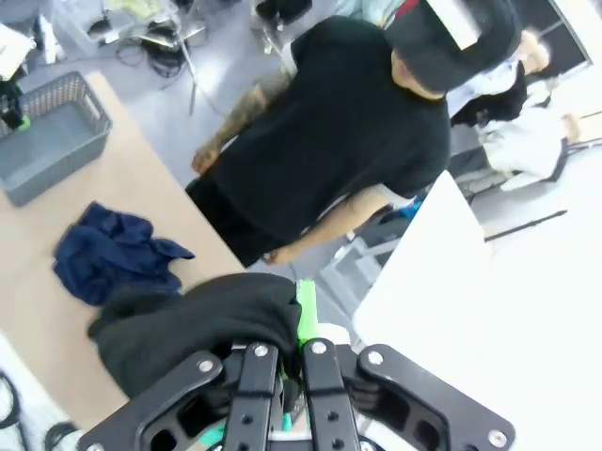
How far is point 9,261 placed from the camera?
1.864 ft

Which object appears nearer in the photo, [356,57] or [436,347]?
[356,57]

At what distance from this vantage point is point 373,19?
1.525 meters

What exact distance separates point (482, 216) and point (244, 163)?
318.9cm

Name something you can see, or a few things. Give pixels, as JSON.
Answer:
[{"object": "soft black cloth garment", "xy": [188, 329]}]

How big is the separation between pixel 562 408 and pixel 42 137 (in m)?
2.175

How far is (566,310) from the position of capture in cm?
153.3

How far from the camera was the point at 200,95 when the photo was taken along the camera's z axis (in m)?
2.062

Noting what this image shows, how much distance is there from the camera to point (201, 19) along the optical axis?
2284mm

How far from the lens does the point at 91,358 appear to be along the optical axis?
2.051 ft

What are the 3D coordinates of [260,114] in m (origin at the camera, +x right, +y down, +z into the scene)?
(-0.112, -0.327, 0.889)

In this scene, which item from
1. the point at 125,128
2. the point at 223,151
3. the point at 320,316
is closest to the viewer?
the point at 125,128

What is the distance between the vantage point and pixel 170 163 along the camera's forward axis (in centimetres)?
179.6

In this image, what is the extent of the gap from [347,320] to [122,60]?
221.9 cm

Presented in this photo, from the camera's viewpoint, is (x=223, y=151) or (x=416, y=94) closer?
(x=416, y=94)

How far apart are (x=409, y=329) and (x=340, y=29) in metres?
1.048

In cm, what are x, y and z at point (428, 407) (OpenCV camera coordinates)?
(3.3, 4.5, 7.7)

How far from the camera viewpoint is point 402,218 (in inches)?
92.01
